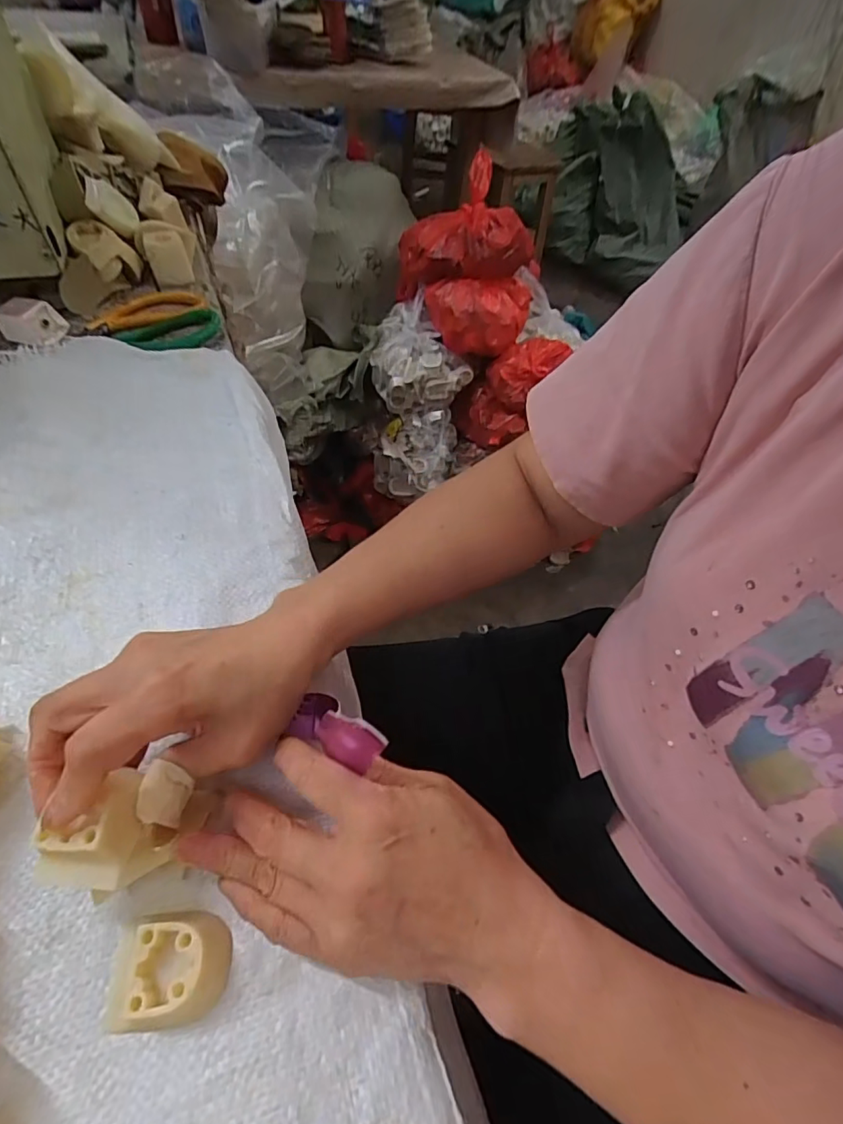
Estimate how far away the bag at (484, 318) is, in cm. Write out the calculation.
Edge pixels: (424, 304), (530, 304)
True size ≈ 22.2 cm
Apparent size = 530 - 424 = 106 px
Focal length ≈ 530 px
Depth = focal length * true size / apparent size = 530 * 22.2 / 106 = 111.0 cm
